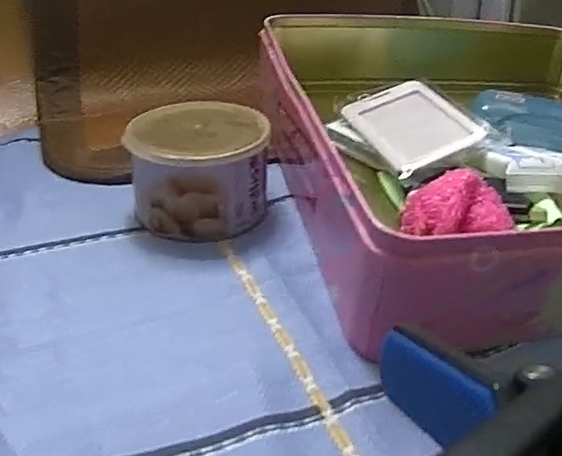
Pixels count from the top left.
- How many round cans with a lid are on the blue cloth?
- There is one round can with a lid.
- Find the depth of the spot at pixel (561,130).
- 45.8 centimetres
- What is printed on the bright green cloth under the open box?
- The cloth is not bright green; it is light blue with dark and yellow stripes.
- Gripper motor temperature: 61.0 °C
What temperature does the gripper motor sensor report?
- The gripper motor sensor reports 61.0 °C.
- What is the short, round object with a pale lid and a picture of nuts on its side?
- Can
